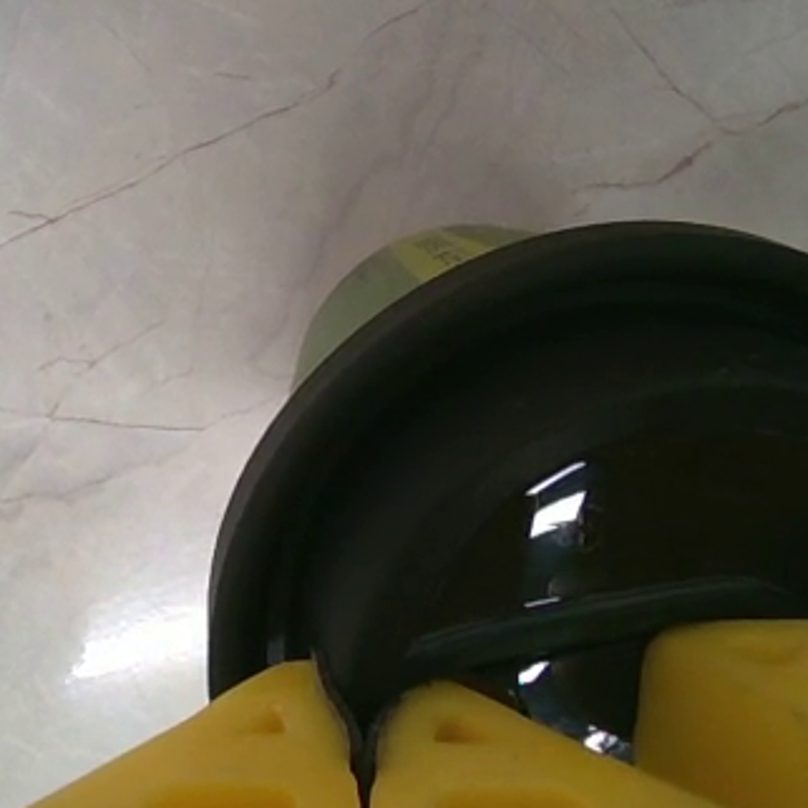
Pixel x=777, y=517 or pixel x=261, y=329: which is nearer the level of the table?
It's pixel x=261, y=329.
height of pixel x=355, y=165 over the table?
It's 0.000 m up.
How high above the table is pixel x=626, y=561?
Its height is 0.114 m.
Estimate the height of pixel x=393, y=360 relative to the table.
Its height is 0.108 m.
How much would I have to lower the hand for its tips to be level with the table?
The tips are 0.116 m up.
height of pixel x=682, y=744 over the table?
Its height is 0.125 m.
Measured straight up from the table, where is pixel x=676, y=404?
Its height is 0.119 m.
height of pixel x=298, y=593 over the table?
Its height is 0.107 m.
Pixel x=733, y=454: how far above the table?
It's 0.116 m up.
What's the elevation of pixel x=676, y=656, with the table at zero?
It's 0.123 m up.
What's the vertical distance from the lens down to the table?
The camera is at 0.196 m.
